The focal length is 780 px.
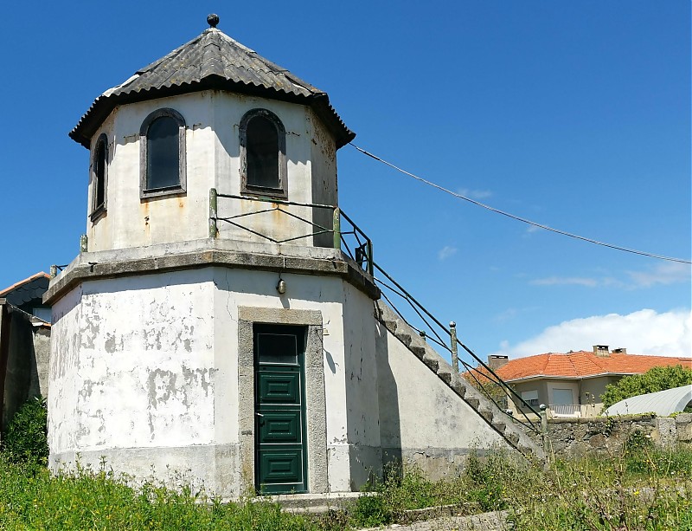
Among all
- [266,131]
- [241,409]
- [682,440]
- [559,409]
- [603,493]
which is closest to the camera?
[603,493]

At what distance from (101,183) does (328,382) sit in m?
5.71

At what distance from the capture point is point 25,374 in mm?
14711

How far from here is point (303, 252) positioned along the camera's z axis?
1237 centimetres

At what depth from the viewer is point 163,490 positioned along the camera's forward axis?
33.1ft

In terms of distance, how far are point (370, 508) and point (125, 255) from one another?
537cm

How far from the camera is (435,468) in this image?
14.6 meters

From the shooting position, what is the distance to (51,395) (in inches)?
530

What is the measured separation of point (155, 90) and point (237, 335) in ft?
14.6

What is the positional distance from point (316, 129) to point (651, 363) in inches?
1680

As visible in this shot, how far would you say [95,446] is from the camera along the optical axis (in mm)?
11672

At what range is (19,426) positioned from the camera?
44.6ft

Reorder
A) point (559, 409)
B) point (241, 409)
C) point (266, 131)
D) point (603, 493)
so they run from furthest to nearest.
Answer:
point (559, 409)
point (266, 131)
point (241, 409)
point (603, 493)

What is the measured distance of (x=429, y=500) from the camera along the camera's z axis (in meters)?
12.4

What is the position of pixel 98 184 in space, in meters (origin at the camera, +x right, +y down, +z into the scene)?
(-4.51, -1.48, 14.17)

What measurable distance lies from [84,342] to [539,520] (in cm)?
749

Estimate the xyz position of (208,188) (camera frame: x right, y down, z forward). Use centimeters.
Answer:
(-225, -126, 1270)

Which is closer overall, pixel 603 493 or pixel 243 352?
pixel 603 493

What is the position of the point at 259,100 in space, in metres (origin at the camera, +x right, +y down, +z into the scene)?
(-1.47, -2.81, 13.24)

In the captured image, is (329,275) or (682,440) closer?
(329,275)

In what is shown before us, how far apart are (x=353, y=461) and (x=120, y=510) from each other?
4340 millimetres

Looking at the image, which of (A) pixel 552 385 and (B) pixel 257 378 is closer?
(B) pixel 257 378

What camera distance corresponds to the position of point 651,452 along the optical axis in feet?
48.2
